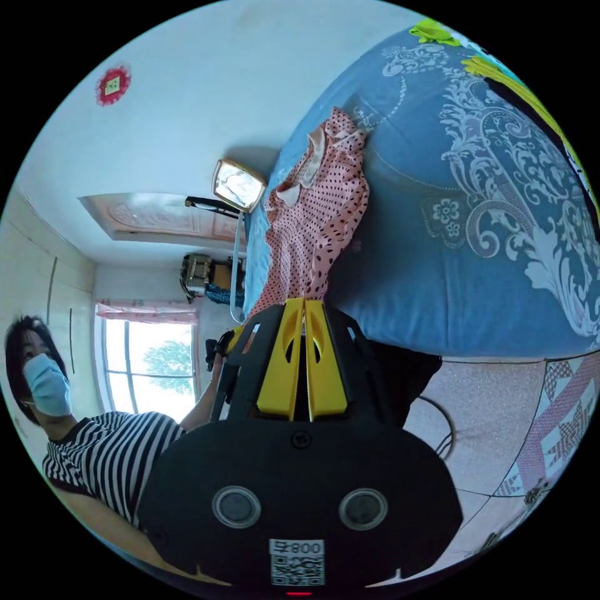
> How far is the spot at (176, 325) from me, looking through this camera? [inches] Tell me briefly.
Looks like 102.8 in.
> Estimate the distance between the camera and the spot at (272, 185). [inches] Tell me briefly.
It's roughly 31.9 in from the lens.
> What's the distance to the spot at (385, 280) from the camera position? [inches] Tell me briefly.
Around 9.5 in.
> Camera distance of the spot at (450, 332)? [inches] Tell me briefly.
That's 6.2 in.
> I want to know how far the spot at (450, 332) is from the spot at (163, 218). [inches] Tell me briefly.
It's about 86.4 in.
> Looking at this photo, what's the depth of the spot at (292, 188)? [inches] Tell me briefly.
Depth: 22.2 in.
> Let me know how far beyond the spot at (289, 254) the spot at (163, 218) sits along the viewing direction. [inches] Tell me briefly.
The spot at (163, 218) is farther by 31.3 in.
